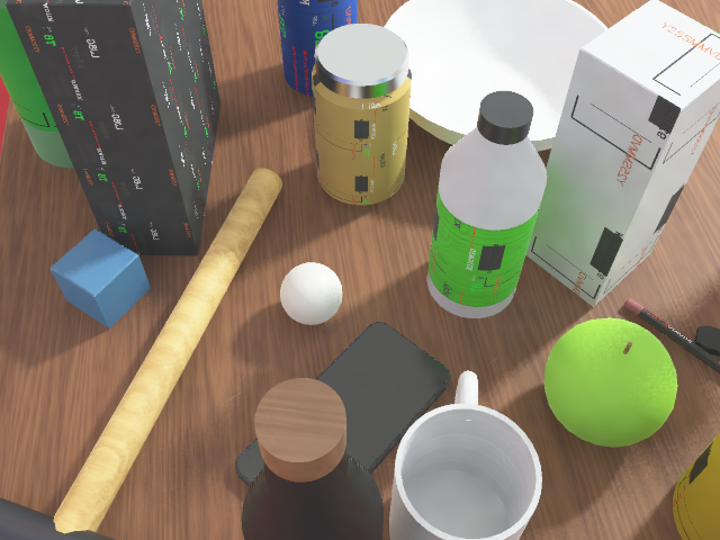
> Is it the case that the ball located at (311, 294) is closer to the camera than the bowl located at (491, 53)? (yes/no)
Yes
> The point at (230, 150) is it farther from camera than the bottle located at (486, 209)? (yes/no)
Yes
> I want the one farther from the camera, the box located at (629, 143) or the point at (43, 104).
The point at (43, 104)
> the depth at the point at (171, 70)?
0.499m
